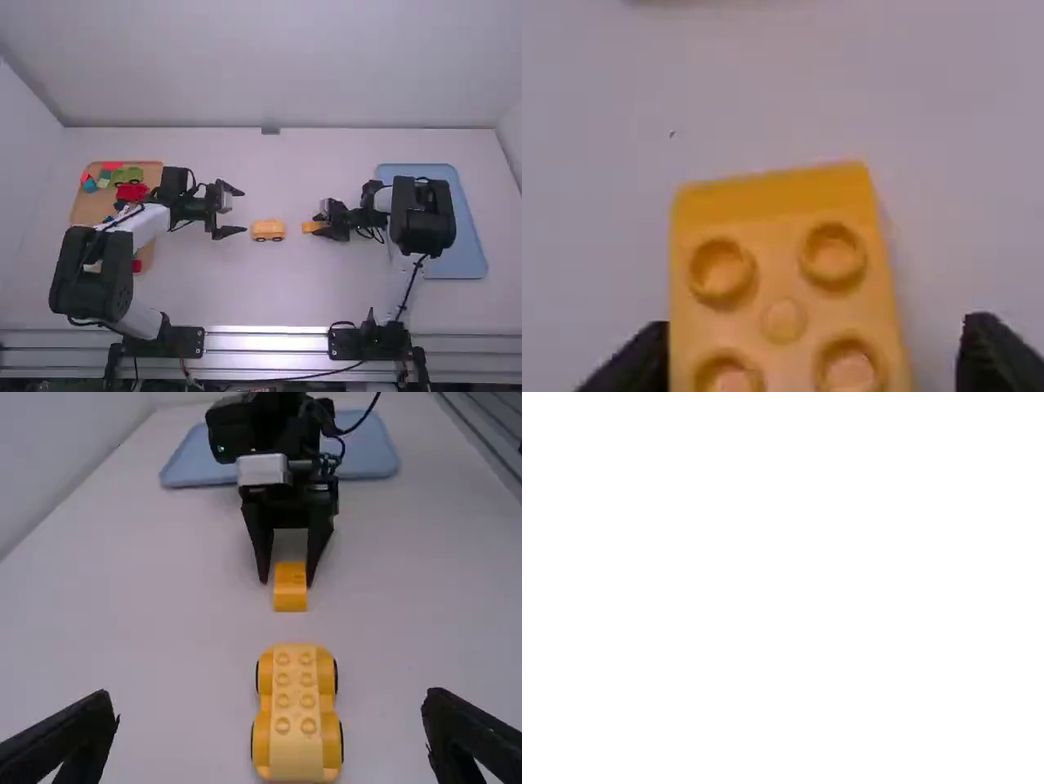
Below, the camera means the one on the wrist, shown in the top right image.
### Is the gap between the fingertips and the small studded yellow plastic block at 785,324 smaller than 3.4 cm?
Yes.

